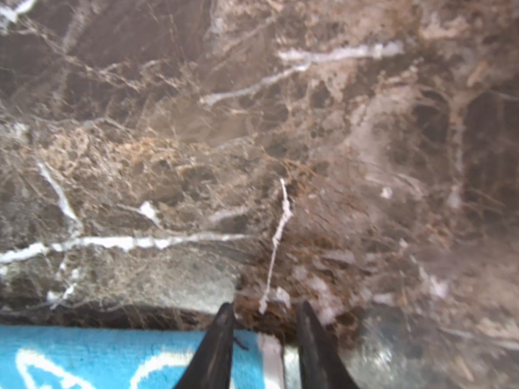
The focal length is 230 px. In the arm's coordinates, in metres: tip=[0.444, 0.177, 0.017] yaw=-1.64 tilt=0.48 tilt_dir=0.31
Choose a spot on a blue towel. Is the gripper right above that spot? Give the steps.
Blue towel: pixel (0, 368)
Going straight down, the gripper lands at: (263, 308)
Gap right in the image ≈ -0.121 m
Gap up in the image ≈ -0.029 m
Image right, in the arm's axes = (cos(yaw), sin(yaw)) = (cos(-1.64), sin(-1.64)) = (-0.069, -0.998)
Image up, in the arm's axes = (-sin(yaw), cos(yaw)) = (0.998, -0.069)
Move = gap right · image right + gap up · image up = -0.121 · (-0.069, -0.998) + (-0.029) · (0.998, -0.069) = (-0.021, 0.123) m
New position = tip + move = (0.444, 0.177) + (-0.021, 0.123) = (0.423, 0.300) m
Distance to move = √((-0.021)² + 0.123²) = 0.125 m
Lined up (within 0.02 m)? 0.125 ≥ 0.02, so no
